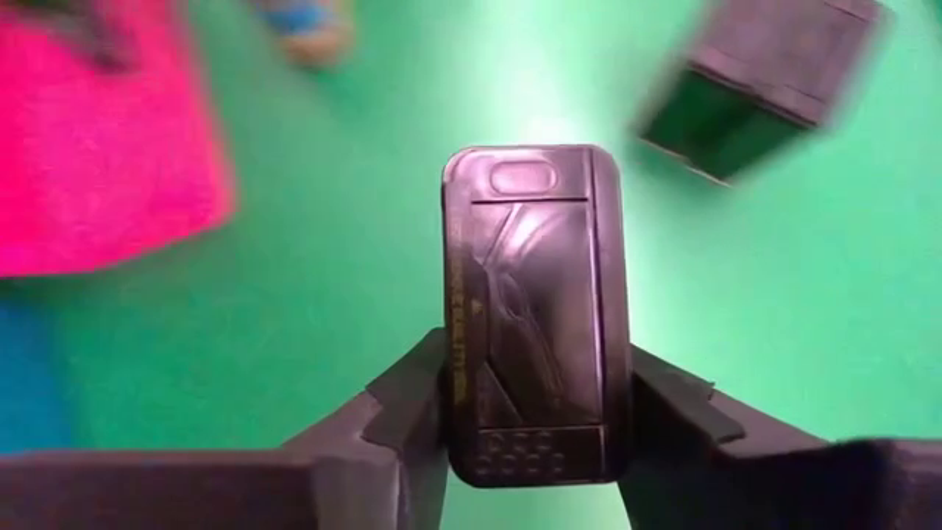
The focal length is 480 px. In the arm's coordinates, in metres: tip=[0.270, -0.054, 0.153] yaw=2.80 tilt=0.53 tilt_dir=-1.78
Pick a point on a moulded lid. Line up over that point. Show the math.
Moulded lid: at (537, 311)
Spot straight below the gripper: (523, 349)
Offset right in the image ≈ 0.002 m
Offset up in the image ≈ 0.006 m
Image right, in the arm's axes = (cos(yaw), sin(yaw)) = (cos(2.80), sin(2.80)) = (-0.942, 0.335)
Image up, in the arm's axes = (-sin(yaw), cos(yaw)) = (-0.335, -0.942)
Move = offset right * image right + offset up * image up = 0.002 * (-0.942, 0.335) + 0.006 * (-0.335, -0.942) = (-0.004, -0.005) m
Goal = tip + move = (0.270, -0.054) + (-0.004, -0.005) = (0.266, -0.059) m
Distance to move = sqrt((-0.004)^2 + (-0.005)^2) = 0.006 m
Lined up already (within 0.02 m)? 0.006 < 0.02, so yes
